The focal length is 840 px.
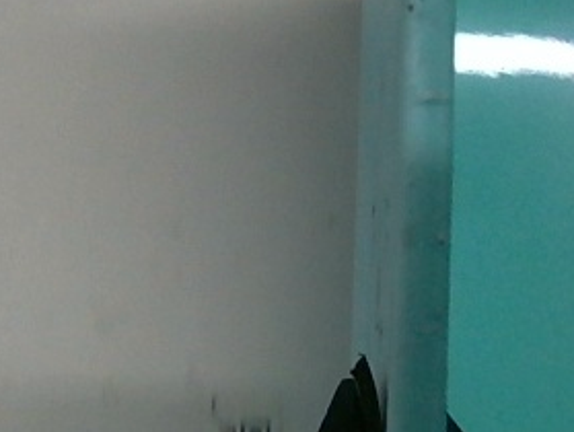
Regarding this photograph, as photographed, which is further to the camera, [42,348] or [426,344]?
[42,348]

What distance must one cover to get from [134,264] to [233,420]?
0.052 metres

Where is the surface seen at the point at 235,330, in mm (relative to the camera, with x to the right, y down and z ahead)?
(-14, 32, 231)

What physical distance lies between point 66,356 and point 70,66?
85 millimetres

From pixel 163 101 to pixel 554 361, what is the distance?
0.137 metres

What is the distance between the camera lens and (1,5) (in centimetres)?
25.3

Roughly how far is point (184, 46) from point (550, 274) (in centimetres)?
13.6

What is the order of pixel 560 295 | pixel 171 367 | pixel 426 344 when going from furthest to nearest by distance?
pixel 171 367
pixel 560 295
pixel 426 344

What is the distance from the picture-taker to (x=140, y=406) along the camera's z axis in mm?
227

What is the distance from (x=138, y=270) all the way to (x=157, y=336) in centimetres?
1.9

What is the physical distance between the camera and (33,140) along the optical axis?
0.799ft

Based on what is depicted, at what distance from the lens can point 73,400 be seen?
0.746ft

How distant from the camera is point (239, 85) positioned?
0.813 ft

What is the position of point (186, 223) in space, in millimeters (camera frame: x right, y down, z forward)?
(-28, 2, 238)

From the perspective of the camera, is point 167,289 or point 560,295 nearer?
point 560,295

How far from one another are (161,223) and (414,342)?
177 mm

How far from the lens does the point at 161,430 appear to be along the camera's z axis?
0.741ft

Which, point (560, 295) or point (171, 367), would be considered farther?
point (171, 367)

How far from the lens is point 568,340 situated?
16.3 cm

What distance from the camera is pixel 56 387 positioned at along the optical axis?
228mm

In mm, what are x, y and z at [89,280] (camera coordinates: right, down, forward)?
(-55, 18, 234)

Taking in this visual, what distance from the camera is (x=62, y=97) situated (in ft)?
0.810

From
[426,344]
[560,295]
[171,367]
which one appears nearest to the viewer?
[426,344]
